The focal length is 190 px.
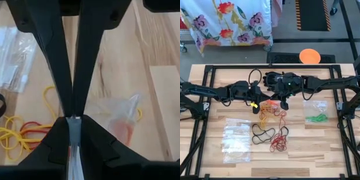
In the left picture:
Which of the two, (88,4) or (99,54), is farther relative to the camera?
(99,54)

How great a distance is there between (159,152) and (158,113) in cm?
5.8

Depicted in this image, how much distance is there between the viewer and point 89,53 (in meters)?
0.10

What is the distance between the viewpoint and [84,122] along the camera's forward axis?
0.09 meters

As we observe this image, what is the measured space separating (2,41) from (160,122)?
326 mm

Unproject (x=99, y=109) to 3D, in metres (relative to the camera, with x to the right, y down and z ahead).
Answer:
(0.013, 0.029, 0.297)

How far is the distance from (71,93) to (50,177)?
6.6 cm

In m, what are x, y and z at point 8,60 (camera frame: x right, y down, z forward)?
(-0.154, -0.056, 0.342)

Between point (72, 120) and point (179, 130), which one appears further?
point (179, 130)

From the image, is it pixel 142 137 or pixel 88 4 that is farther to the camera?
pixel 142 137

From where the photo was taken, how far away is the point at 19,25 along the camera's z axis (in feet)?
0.40

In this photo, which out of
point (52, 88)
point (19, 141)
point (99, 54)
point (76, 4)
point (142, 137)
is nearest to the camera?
point (76, 4)

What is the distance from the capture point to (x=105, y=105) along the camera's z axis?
0.30 meters

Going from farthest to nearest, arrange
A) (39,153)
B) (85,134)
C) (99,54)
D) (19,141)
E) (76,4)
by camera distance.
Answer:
(99,54) > (19,141) > (76,4) > (85,134) > (39,153)

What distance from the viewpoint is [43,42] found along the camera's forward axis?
0.312 feet

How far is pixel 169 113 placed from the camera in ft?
0.99

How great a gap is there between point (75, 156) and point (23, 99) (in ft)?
0.73

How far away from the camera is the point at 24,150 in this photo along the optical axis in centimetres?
25.2

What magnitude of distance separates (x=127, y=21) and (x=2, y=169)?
1.395ft

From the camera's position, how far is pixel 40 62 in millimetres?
345

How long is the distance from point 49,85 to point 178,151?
0.678 feet

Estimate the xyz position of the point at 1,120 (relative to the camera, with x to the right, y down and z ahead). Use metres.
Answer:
(-0.137, 0.047, 0.274)

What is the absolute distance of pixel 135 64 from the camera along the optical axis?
0.35 metres
